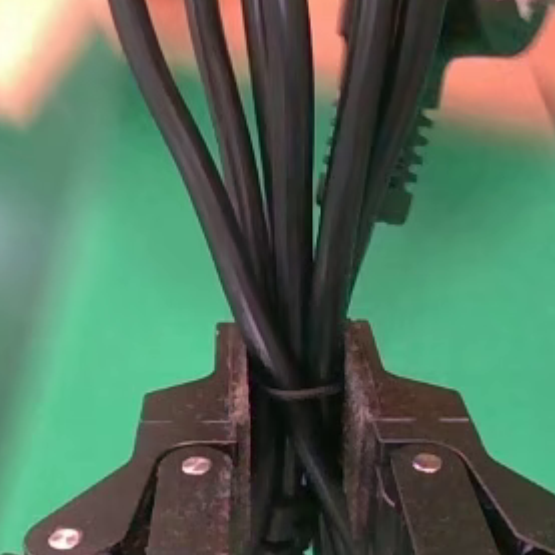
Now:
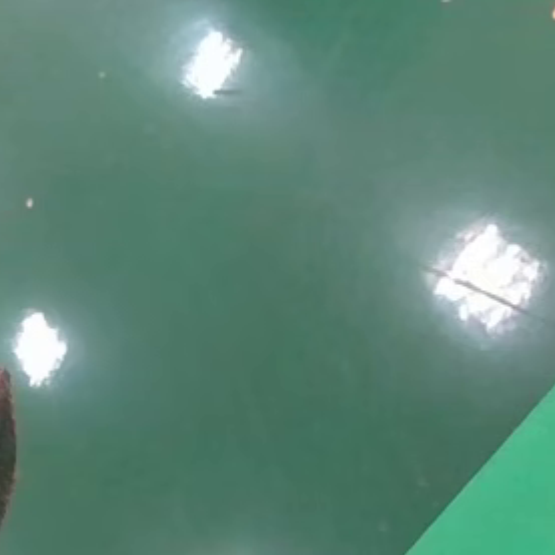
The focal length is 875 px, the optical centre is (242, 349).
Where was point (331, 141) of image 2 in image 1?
out of view
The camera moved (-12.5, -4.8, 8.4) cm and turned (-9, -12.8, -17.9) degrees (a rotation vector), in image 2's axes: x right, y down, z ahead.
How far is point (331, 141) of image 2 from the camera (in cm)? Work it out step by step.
Same point in image 1: out of view, so can't triangulate
Estimated depth ≈ 41.6 cm
